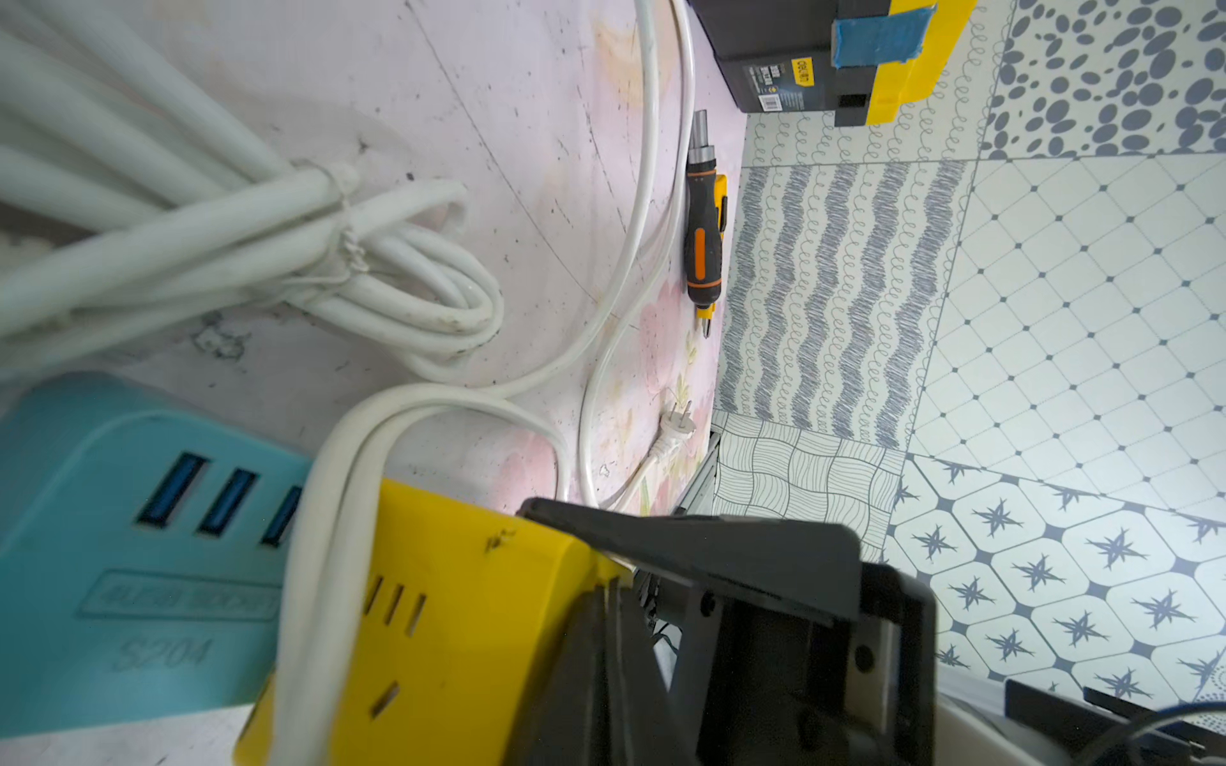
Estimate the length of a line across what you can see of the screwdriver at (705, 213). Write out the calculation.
Actual size ≈ 17.7 cm
Edge pixels: (702, 329), (708, 143)
Size in the image = √((708 − 702)² + (329 − 143)²) = 186 px
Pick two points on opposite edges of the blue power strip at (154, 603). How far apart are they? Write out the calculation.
Actual size ≈ 5.6 cm
Edge pixels: (154, 394), (154, 717)
Size in the image = 717 − 394 = 323 px
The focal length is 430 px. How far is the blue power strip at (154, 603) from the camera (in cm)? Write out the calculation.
Distance from the camera = focal length × actual size / size in the image = 430 × 5.6 / 323 = 7.5 cm
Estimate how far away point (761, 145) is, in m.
0.614
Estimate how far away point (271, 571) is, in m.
0.093
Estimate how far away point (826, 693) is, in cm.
11.1
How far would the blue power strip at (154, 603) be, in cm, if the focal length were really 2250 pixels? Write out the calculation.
Distance from the camera = focal length × actual size / size in the image = 2250 × 5.6 / 323 = 39.0 cm
